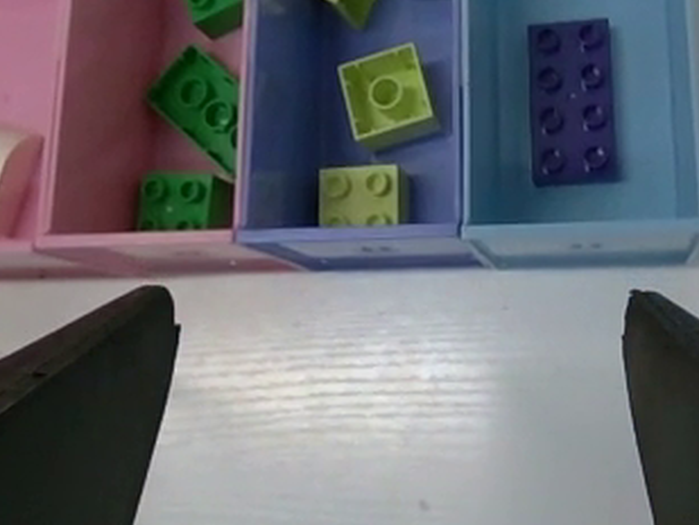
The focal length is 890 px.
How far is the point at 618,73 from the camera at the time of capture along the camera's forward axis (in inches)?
13.10

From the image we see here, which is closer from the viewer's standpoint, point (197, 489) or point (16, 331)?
point (197, 489)

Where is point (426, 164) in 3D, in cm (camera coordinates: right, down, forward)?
(3.1, -3.9, 35.1)

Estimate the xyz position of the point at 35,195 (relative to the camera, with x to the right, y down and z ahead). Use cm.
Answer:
(-13.8, -3.0, 40.3)

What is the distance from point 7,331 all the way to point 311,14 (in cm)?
19.0

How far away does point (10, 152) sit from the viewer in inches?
15.32

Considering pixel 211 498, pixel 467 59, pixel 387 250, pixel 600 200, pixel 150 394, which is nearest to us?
pixel 150 394

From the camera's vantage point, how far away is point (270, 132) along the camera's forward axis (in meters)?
0.315

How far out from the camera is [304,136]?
0.346m

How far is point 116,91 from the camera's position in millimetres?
359

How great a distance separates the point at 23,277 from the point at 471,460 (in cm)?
20.9

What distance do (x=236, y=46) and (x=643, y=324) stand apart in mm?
285

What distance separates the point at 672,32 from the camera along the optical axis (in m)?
0.310

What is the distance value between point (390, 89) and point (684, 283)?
0.437 ft

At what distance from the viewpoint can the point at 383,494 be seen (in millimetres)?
341

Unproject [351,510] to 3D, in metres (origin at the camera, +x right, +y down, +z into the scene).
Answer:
(0.001, 0.093, 0.344)

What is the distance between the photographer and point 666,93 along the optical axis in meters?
0.327

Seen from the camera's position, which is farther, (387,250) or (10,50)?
(10,50)

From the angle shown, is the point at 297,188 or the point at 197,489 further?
the point at 197,489

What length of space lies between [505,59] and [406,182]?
0.207ft

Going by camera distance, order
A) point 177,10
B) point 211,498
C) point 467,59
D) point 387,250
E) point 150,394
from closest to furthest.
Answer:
point 150,394 → point 467,59 → point 387,250 → point 211,498 → point 177,10

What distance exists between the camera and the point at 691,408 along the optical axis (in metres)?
0.109

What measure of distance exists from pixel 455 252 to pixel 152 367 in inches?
7.12
